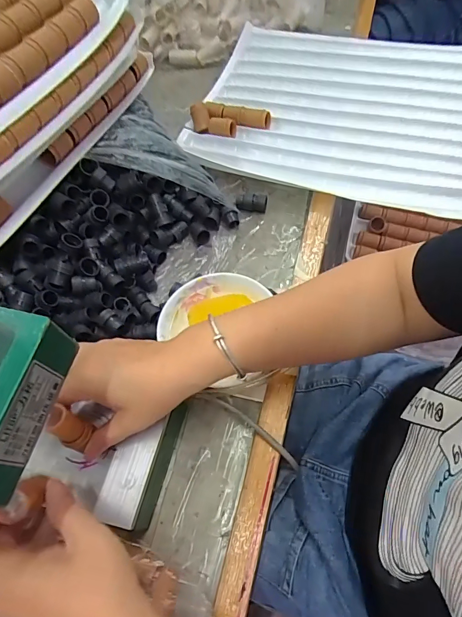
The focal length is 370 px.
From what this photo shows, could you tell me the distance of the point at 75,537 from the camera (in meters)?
0.238

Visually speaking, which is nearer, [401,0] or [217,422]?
[217,422]

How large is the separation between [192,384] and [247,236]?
0.265 m

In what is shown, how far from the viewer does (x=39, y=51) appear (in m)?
0.387

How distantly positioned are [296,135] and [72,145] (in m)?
0.295

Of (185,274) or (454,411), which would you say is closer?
(454,411)

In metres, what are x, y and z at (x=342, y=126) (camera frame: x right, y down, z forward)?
(0.160, -0.252, 0.541)

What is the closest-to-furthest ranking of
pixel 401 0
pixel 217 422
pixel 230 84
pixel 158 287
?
1. pixel 217 422
2. pixel 158 287
3. pixel 230 84
4. pixel 401 0

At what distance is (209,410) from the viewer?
1.259 feet

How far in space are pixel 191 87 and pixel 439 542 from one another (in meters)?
0.721

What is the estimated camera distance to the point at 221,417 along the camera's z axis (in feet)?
1.245

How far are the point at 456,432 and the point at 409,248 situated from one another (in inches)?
6.37

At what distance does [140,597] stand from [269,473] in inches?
5.73

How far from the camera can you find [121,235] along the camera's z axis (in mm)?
446

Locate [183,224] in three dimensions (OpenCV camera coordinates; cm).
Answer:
(-5.9, -10.3, 48.8)

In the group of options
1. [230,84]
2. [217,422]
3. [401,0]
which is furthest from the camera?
[401,0]

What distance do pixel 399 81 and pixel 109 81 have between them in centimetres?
40.0

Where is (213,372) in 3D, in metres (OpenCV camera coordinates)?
(-0.013, 0.053, 0.291)

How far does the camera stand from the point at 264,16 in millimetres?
684

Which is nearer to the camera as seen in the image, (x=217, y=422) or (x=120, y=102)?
(x=217, y=422)

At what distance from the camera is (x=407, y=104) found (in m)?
0.531

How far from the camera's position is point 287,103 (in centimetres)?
58.2

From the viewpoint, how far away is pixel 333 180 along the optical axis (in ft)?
1.579
